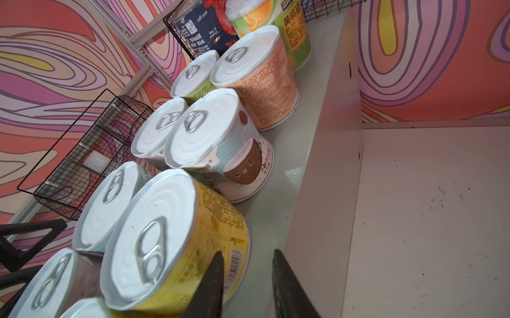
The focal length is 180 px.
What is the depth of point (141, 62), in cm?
70.5
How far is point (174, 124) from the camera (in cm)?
17.6
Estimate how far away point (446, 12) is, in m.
0.31
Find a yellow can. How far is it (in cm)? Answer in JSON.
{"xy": [179, 223], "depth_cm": 9.6}
